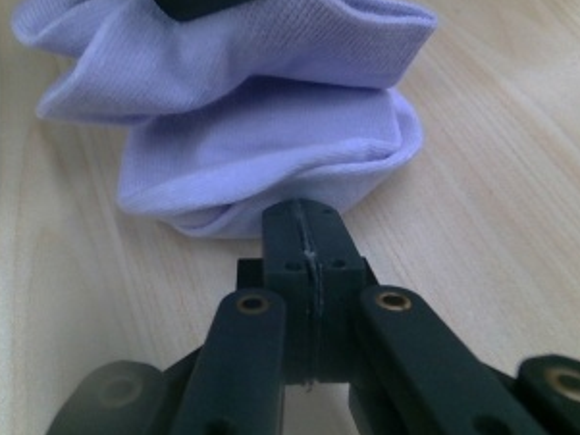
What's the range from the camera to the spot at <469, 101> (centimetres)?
14.4 centimetres
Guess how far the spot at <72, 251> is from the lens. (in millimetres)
113 millimetres
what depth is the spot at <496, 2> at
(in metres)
0.169 metres
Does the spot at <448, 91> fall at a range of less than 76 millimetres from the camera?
no
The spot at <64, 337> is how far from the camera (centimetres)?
10.2 centimetres
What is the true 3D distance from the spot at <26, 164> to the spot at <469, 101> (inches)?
5.8 inches
